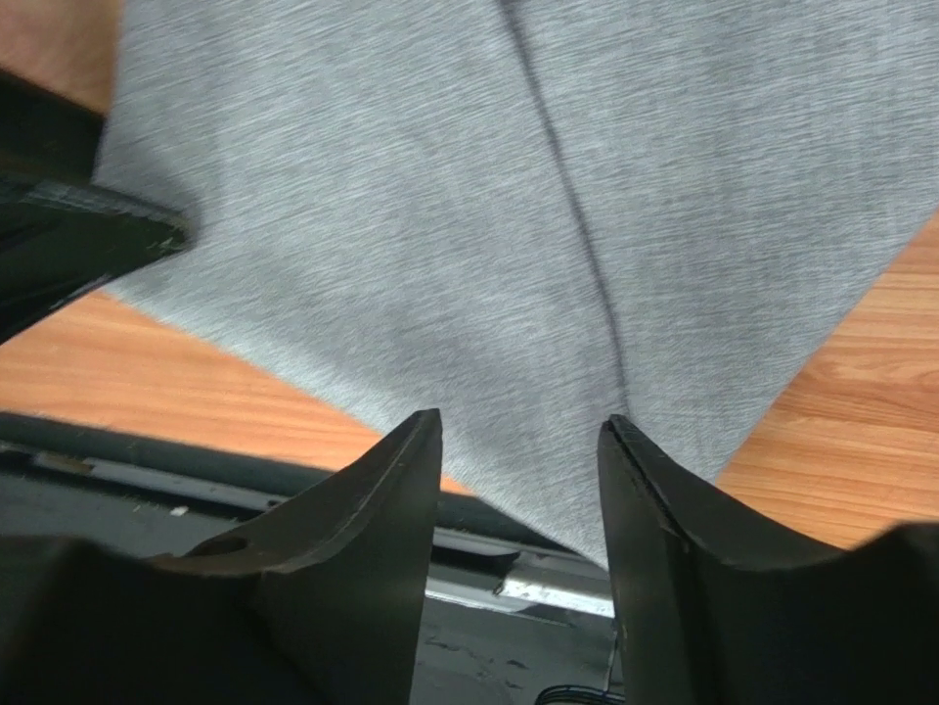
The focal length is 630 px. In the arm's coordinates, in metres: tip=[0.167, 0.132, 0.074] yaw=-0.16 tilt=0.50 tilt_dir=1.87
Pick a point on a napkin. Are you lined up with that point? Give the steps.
Napkin: pixel (385, 190)
Spot straight below the gripper: (554, 344)
Error right in the picture ≈ -0.052 m
Error up in the picture ≈ 0.042 m
Picture right, in the arm's axes = (cos(yaw), sin(yaw)) = (cos(-0.16), sin(-0.16)) = (0.987, -0.159)
Picture up, in the arm's axes = (-sin(yaw), cos(yaw)) = (0.159, 0.987)
Move = error right · picture right + error up · picture up = -0.052 · (0.987, -0.159) + 0.042 · (0.159, 0.987) = (-0.045, 0.050) m
Goal = tip + move = (0.167, 0.132) + (-0.045, 0.050) = (0.122, 0.182) m
Distance to move = √((-0.045)² + 0.050²) = 0.067 m
Lined up (within 0.02 m)? 0.067 ≥ 0.02, so no
